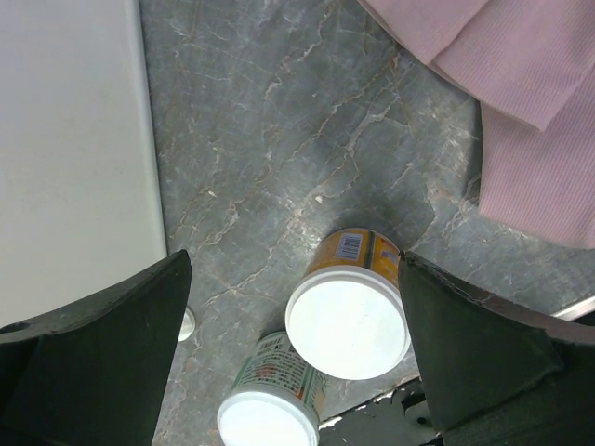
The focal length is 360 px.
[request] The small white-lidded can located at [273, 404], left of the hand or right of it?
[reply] left
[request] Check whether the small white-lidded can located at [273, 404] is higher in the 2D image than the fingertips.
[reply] no
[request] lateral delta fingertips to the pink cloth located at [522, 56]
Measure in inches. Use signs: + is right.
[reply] 4.1
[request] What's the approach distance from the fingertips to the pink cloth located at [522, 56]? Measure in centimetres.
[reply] 7.9
